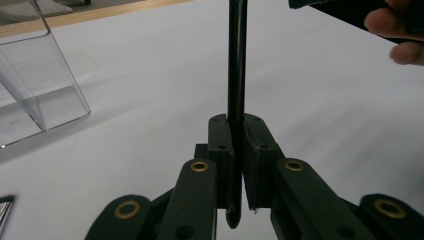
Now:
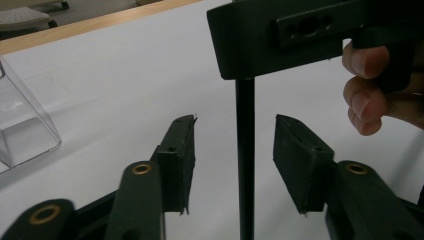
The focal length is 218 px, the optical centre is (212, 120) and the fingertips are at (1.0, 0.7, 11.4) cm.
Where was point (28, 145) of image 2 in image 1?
[60, 111]
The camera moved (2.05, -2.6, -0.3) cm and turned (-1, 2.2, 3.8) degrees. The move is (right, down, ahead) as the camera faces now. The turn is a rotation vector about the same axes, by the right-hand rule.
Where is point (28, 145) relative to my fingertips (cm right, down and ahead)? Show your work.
In image 1: (60, 111)
Lens distortion: small
With the camera's turn undone = (60, 111) rotated by (1, -2.2, -3.8) degrees = (47, 118)
Parallax in y = 118 - 145 = -27 px
Pixels from centre = 118 - 120 = -2 px
Depth = (focal length * move down - pixels from centre * move ahead) / parallax = (218 * (-2.6) - (-2) * (-0.3)) / (-27) = (-566.8 - 0.6) / (-27) = -567.4 / (-27) = 21.0 cm
Right of the camera: about -18.0 cm
Down from the camera: about 2.5 cm
From the fingertips = (right, down, depth) - fingertips = (-18.0, 2.5, 21.0) - (1.0, 0.7, 11.4) = (-19.0, 1.8, 9.6) cm
Between the fingers? no
